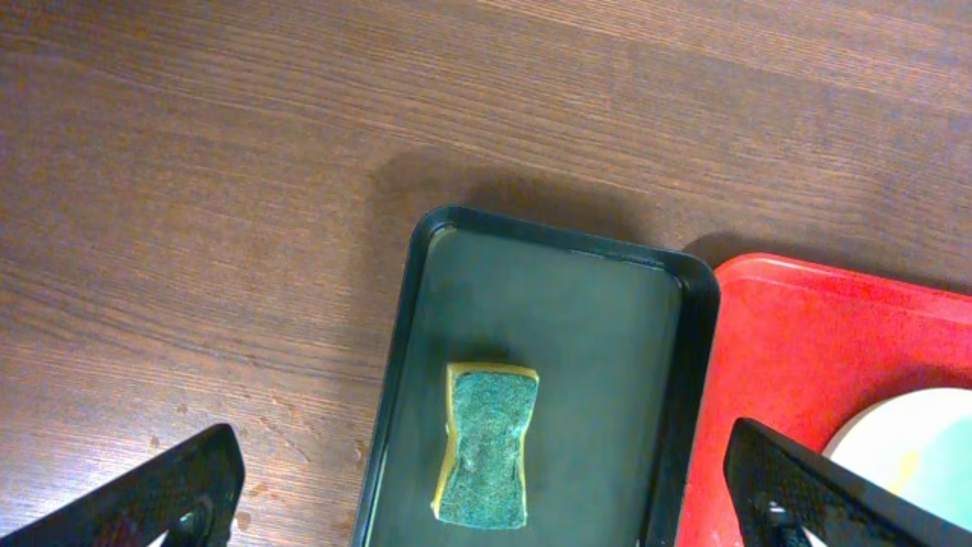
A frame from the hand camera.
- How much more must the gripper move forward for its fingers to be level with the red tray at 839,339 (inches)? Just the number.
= 8.6
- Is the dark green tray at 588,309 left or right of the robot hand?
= right
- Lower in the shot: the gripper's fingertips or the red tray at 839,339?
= the gripper's fingertips
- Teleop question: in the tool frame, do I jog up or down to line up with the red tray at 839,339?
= down
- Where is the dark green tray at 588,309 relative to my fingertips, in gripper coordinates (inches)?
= 2.6 to the right / 3.7 down / 8.5 forward
